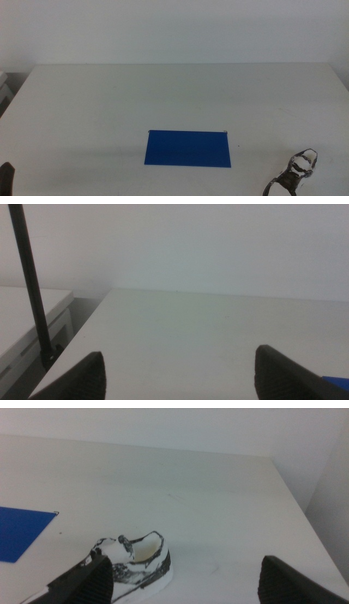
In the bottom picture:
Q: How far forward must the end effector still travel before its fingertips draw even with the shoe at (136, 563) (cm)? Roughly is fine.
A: Around 9 cm to go.
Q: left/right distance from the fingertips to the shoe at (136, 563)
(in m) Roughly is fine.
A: It's 0.04 m left.
